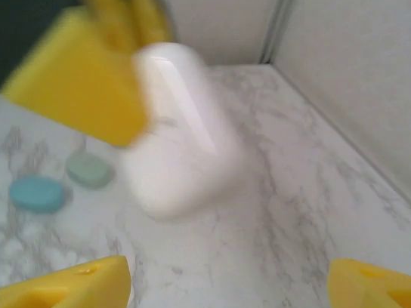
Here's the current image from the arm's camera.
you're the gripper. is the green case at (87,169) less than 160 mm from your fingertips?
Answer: No
